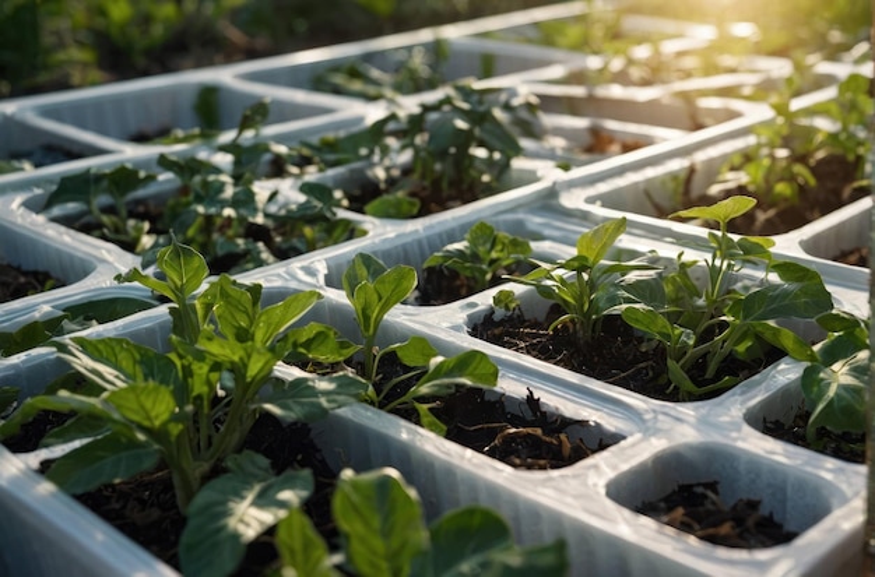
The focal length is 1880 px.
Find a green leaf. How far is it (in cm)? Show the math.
Position in the image: (119, 362)
Opposite edges: (59, 349), (179, 375)
Size in pixels = √((179 − 59)² + (375 − 349)²) = 123 px
Physical size ≈ 4.0 cm
Depth = focal length × physical size / size in pixels = 1880 × 4.0 / 123 = 61.1 cm
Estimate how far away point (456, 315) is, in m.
0.729
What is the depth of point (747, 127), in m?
0.995
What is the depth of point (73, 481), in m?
0.586
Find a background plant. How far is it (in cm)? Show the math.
Position in the image: (584, 281)
Opposite edges: (550, 329), (625, 218)
Size in pixels = √((625 − 550)² + (329 − 218)²) = 134 px
Physical size ≈ 5.0 cm
Depth = focal length × physical size / size in pixels = 1880 × 5.0 / 134 = 70.1 cm
